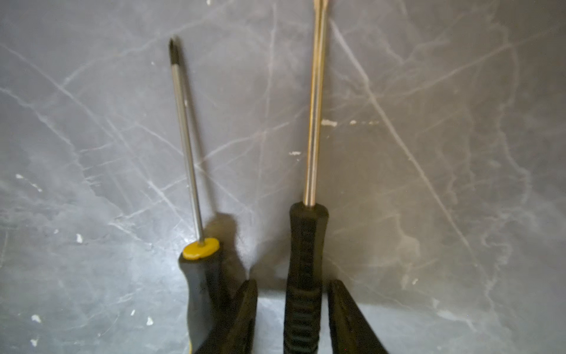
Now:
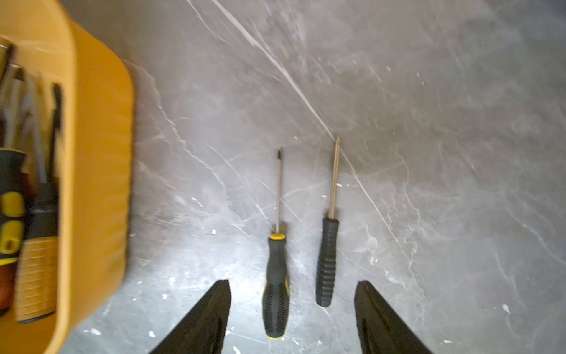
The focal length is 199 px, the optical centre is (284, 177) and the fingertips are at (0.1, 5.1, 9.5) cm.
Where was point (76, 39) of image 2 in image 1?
out of view
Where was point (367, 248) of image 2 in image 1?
[396, 260]
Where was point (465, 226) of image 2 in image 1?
out of view
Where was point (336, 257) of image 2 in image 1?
[321, 286]
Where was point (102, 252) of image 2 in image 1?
out of view
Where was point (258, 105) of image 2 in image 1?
out of view
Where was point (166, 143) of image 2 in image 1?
out of view
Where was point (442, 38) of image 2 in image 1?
out of view
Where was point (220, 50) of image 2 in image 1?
out of view
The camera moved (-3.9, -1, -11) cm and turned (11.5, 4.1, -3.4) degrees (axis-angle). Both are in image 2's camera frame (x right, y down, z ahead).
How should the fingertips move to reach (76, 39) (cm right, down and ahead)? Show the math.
Match in image 1: out of view, so can't triangulate
Estimated depth ≈ 11.9 cm
Right of the camera ≈ -12.5 cm
Down from the camera ≈ -7.7 cm
Offset = (right, down, depth) - fingertips = (-12.5, -7.7, 11.9) - (0.1, 5.1, 9.5) = (-12.6, -12.8, 2.4) cm
Between the fingers? no
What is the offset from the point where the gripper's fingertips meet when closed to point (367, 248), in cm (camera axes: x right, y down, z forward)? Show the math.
Match in image 1: (396, 260)
Lens distortion: small
Without the rotation = (396, 260) rotated by (-11.5, -4.1, 3.4) degrees = (383, 314)
Shift in y = 314 - 248 = 66 px
Pixels from centre = 314 - 177 = 137 px
Depth = (focal length * move down - pixels from centre * move ahead) / shift = (199 * (-1) - 137 * (-11)) / 66 = (-199 - (-1507)) / 66 = 1308 / 66 = 19.8 cm
Right of the camera ≈ 8.2 cm
Down from the camera ≈ 6.6 cm
Offset = (right, down, depth) - fingertips = (8.2, 6.6, 19.8) - (0.1, 5.1, 9.5) = (8.1, 1.5, 10.3) cm
Between the fingers? no
